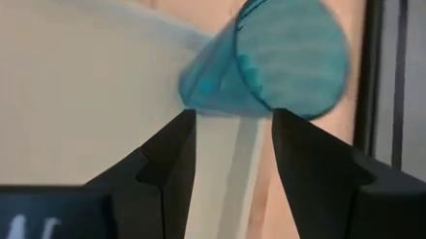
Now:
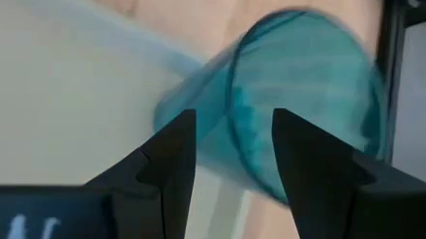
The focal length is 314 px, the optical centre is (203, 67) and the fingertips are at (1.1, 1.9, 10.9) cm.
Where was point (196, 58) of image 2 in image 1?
[206, 36]
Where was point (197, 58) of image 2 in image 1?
[207, 36]
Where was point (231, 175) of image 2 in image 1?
[248, 110]
